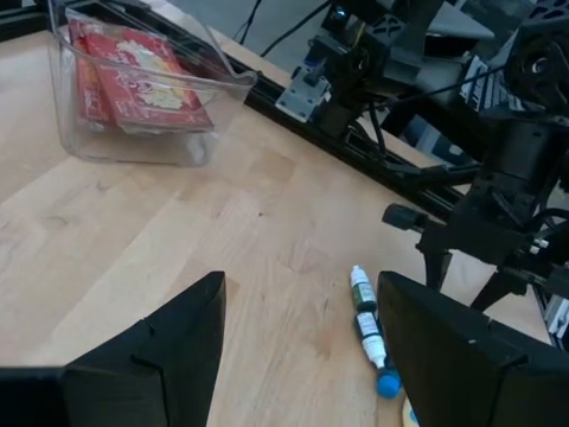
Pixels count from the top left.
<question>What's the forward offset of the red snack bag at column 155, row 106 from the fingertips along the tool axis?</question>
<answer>Roughly 0.275 metres</answer>
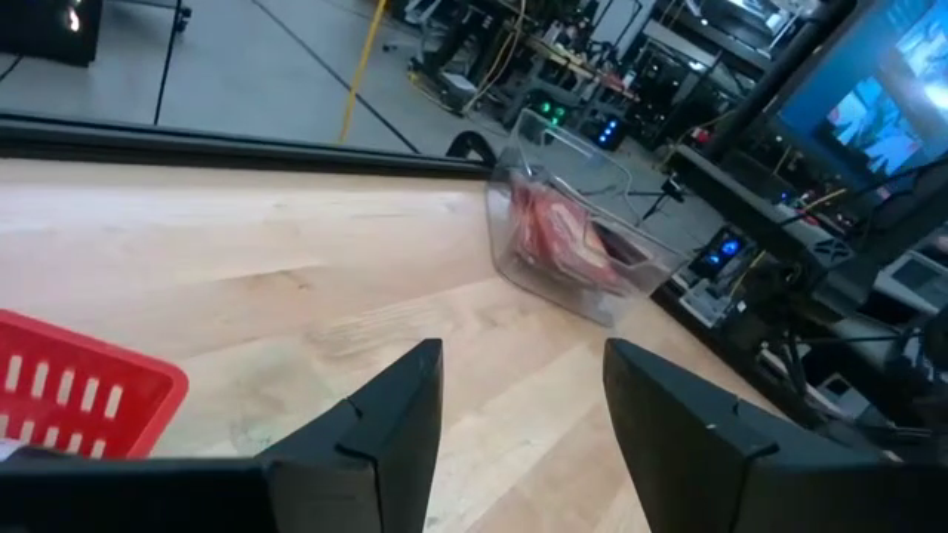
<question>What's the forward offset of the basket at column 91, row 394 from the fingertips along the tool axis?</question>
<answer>Roughly 0.033 metres</answer>
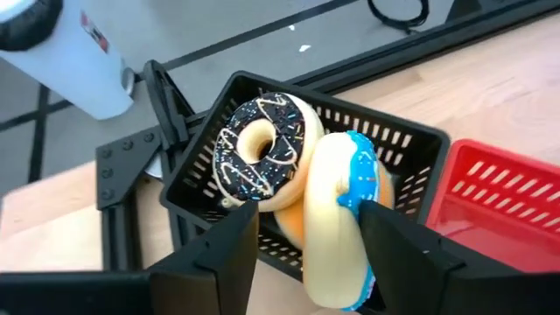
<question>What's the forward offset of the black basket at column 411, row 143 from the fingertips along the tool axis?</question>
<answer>Roughly 0.081 metres</answer>
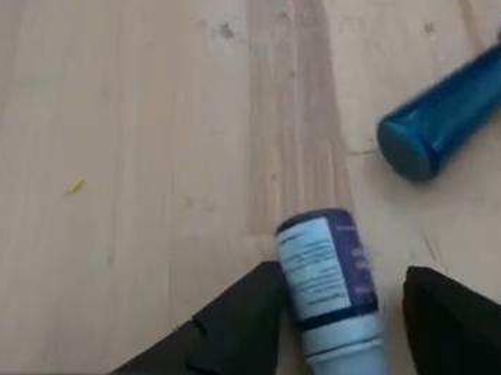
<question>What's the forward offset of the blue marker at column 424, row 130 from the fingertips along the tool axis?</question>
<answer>Roughly 0.009 metres</answer>
